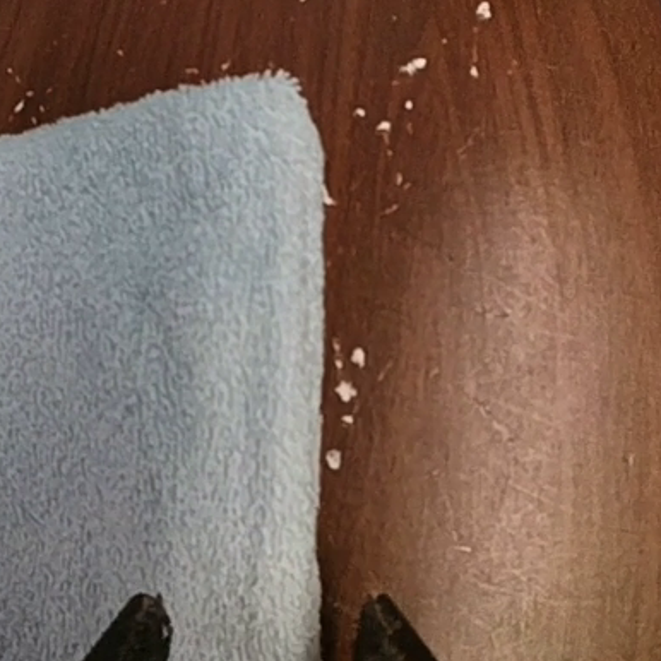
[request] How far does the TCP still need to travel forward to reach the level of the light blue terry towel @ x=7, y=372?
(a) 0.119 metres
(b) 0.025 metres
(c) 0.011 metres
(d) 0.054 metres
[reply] d
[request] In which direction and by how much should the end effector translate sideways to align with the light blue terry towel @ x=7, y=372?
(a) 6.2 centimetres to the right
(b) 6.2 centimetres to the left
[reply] b
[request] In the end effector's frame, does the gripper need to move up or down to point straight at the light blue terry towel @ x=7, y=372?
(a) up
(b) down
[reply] a
